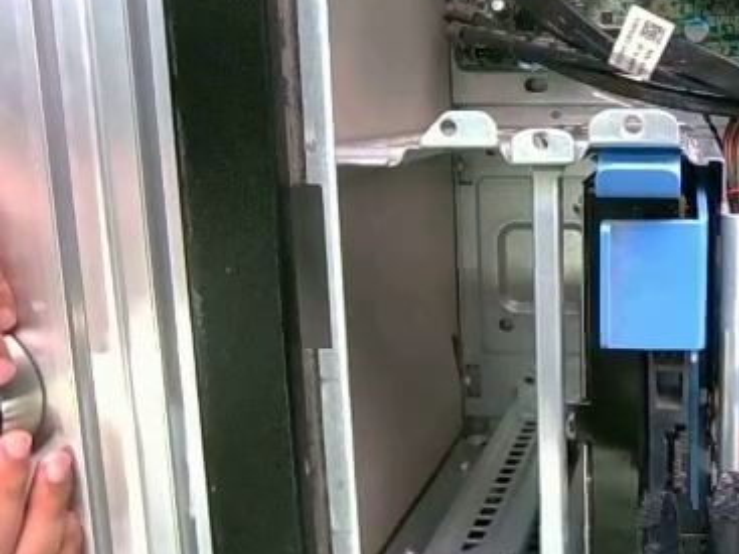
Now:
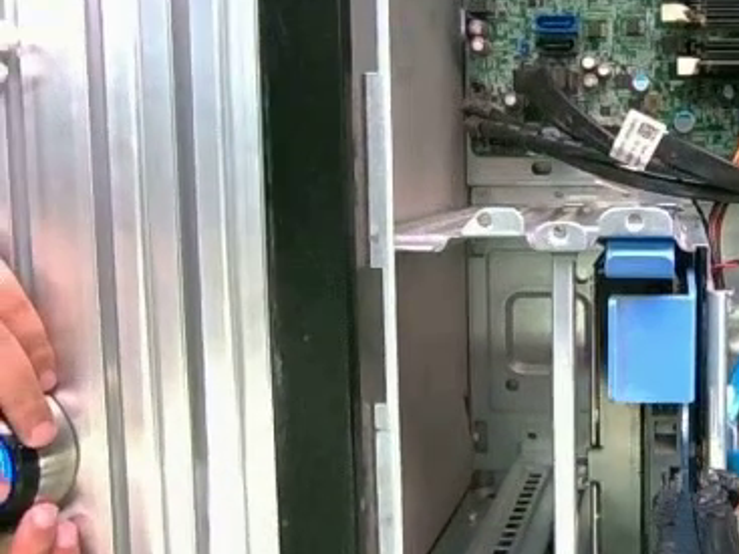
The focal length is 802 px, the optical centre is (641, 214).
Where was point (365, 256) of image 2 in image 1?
[299, 170]
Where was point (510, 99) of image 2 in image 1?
[498, 4]
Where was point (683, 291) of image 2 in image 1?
[692, 214]
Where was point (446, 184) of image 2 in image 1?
[425, 101]
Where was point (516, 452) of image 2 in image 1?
[512, 397]
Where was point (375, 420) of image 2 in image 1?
[319, 367]
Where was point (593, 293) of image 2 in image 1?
[583, 217]
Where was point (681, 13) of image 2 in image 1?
out of view
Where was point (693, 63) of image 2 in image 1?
out of view
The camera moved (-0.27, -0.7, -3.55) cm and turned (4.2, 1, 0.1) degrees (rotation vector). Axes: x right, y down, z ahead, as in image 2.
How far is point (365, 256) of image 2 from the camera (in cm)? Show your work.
In image 1: (299, 170)
Lens distortion: small
With the camera's turn undone = (299, 170) rotated by (-4.2, -1, -0.1) degrees = (283, 229)
Shift in x = 283 - 365 = -82 px
Pixels from centre = 283 - 641 = -358 px
Depth = (focal length * move right - pixels from centre * move ahead) / shift = (802 * (-0.27) - (-358) * (-3.55)) / (-82) = (-216.54 - 1270.9) / (-82) = -1487.44 / (-82) = 18.1 cm
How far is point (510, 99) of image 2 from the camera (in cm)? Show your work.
In image 1: (498, 4)
Lens distortion: small
With the camera's turn undone = (498, 4) rotated by (-4.2, -1, -0.1) degrees = (486, 65)
Shift in y = 65 - 99 = -34 px
Pixels from centre = 65 - 214 = -149 px
Depth = (focal length * move down - pixels from centre * move ahead) / shift = (802 * (-0.7) - (-149) * (-3.55)) / (-34) = (-561.4 - 528.95) / (-34) = -1090.35 / (-34) = 32.1 cm
